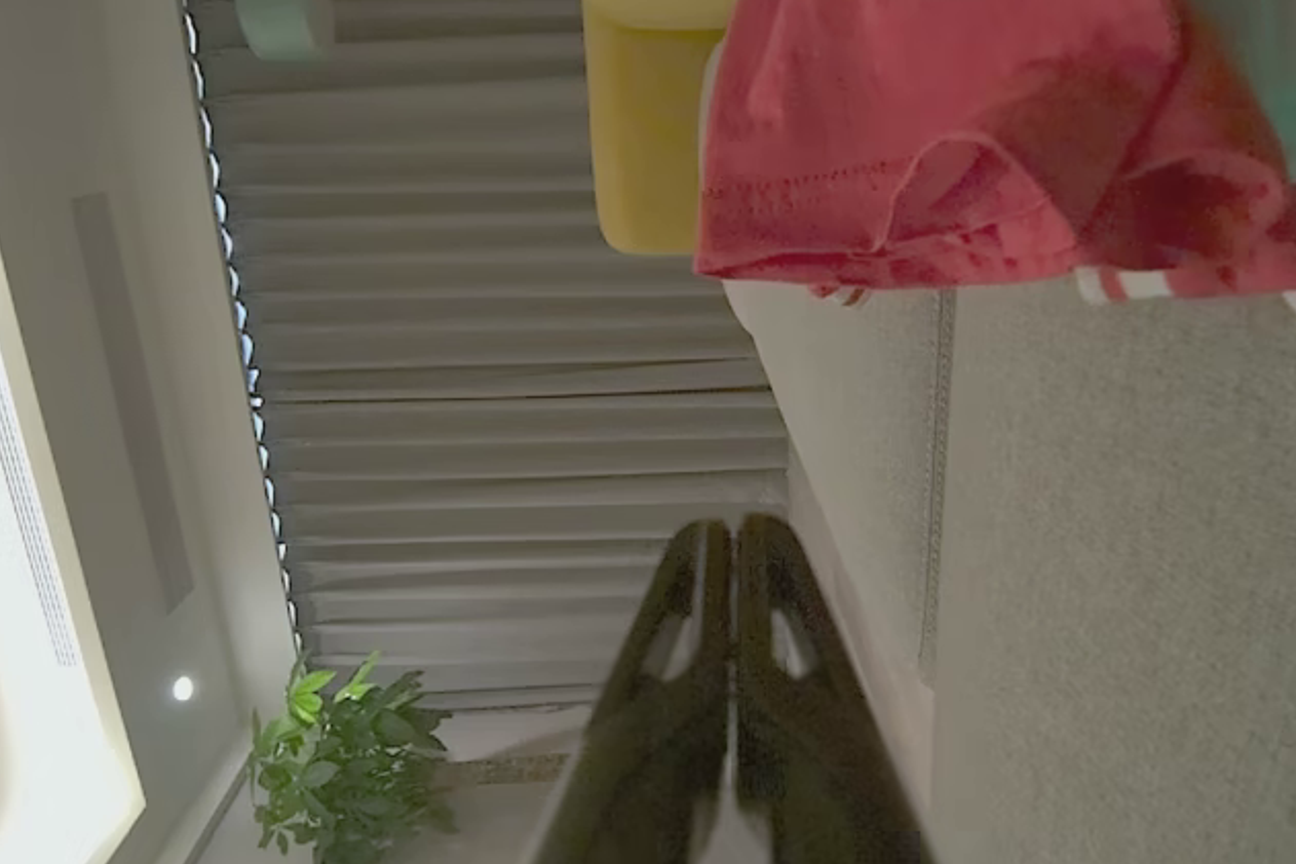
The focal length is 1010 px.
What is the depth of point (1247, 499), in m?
0.19
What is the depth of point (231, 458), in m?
3.82
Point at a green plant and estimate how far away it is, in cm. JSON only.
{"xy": [346, 776], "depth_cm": 332.4}
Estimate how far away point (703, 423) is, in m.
3.90
